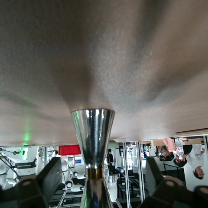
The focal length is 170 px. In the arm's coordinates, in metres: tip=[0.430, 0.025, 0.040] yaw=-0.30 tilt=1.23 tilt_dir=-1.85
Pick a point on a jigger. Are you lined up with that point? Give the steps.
Jigger: at (92, 139)
Where the gripper would land if lowered vertically: (99, 117)
Gap right in the picture ≈ -0.004 m
Gap up in the picture ≈ 0.030 m, after correcting for the viewing angle (in raw pixels, the point is below the landing spot)
Picture right, in the arm's axes = (cos(yaw), sin(yaw)) = (cos(-0.30), sin(-0.30)) = (0.955, -0.296)
Picture up, in the arm's axes = (-sin(yaw), cos(yaw)) = (0.296, 0.955)
Move = gap right × picture right + gap up × picture up = -0.004 × (0.955, -0.296) + 0.030 × (0.296, 0.955) = (0.005, 0.030) m
Goal = tip + move = (0.430, 0.025) + (0.005, 0.030) = (0.435, 0.055) m
Length of the move = √(0.005² + 0.030²) = 0.030 m
Lined up (within 0.02 m)? 0.030 ≥ 0.02, so no
